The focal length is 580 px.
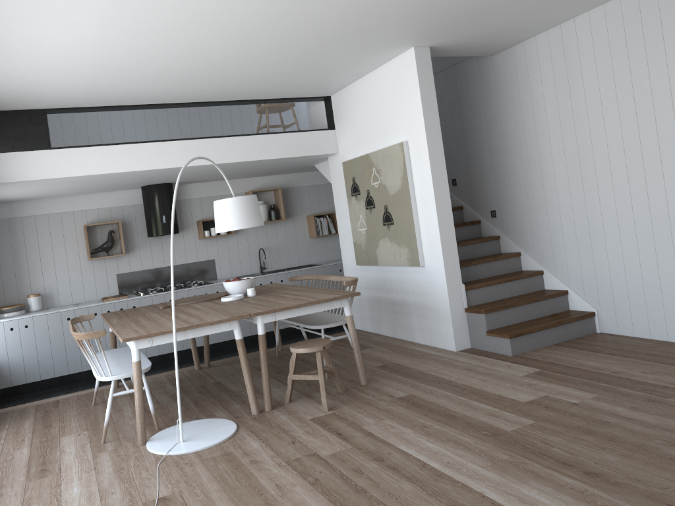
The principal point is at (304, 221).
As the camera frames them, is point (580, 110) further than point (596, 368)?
Yes

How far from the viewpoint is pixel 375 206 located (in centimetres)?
625

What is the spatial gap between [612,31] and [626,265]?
1.97m

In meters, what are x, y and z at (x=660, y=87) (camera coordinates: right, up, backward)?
(2.78, 1.04, -4.54)

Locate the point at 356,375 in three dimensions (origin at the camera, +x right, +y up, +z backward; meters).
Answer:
(0.46, -1.33, -5.03)

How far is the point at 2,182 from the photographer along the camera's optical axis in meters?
5.57

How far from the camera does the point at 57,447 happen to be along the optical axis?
13.9 ft

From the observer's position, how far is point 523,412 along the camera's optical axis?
3.63m

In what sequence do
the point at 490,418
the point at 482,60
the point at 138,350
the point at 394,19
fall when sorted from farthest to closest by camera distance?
1. the point at 482,60
2. the point at 394,19
3. the point at 138,350
4. the point at 490,418

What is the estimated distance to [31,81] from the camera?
15.9 ft

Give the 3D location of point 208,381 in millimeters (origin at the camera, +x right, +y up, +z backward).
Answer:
(-900, -1521, -5534)

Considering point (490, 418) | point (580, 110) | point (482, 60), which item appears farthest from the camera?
point (482, 60)

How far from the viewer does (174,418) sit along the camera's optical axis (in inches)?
179

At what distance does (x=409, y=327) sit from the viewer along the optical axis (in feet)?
19.8

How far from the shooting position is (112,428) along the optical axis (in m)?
4.49

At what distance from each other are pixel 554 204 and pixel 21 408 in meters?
5.44

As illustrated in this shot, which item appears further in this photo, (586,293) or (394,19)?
(586,293)

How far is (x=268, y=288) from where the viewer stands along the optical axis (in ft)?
19.7

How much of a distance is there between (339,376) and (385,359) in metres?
0.59

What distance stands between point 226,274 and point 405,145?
371cm

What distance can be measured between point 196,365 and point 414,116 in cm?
337

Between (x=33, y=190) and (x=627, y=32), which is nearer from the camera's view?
(x=627, y=32)

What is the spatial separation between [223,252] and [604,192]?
501 centimetres
